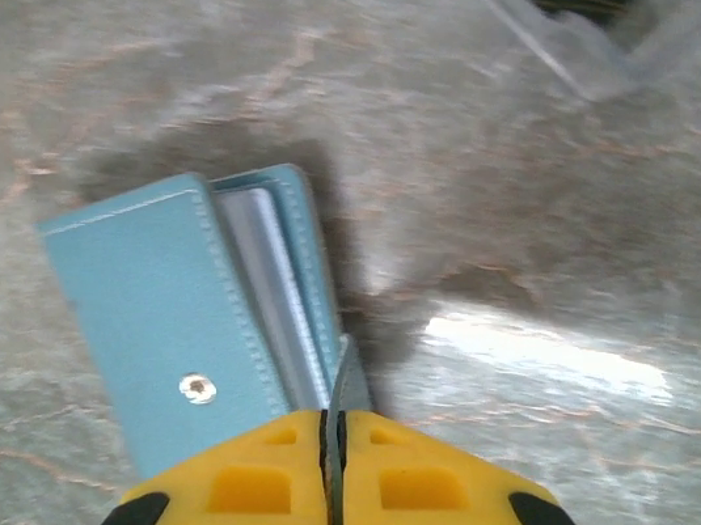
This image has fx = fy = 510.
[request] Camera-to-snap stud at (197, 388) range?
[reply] Somewhere near 12.9 cm.
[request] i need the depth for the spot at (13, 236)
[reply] About 17.0 cm.
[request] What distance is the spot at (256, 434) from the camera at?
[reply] Somewhere near 8.1 cm.
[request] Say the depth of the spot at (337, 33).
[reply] The depth is 10.6 cm.
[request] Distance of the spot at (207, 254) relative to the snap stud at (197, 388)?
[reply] 3.8 cm
